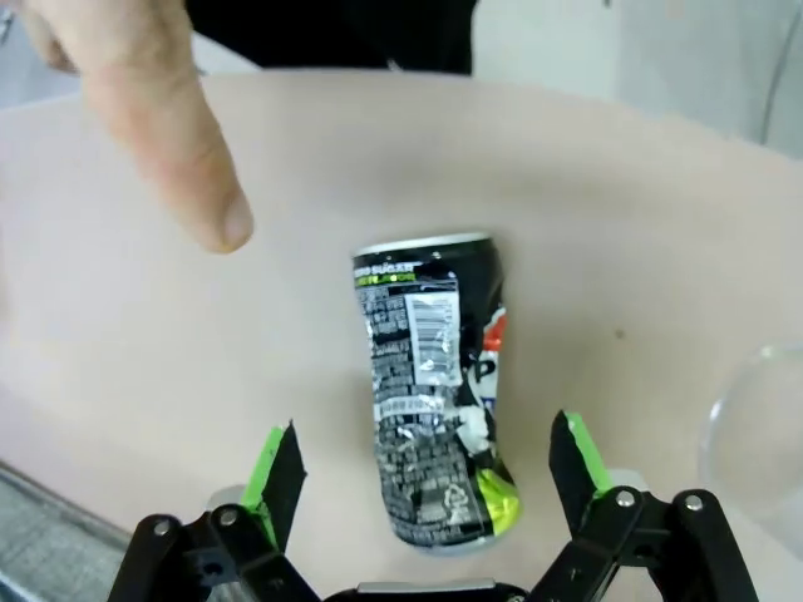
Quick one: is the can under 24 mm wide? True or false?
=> false
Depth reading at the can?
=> 145 mm
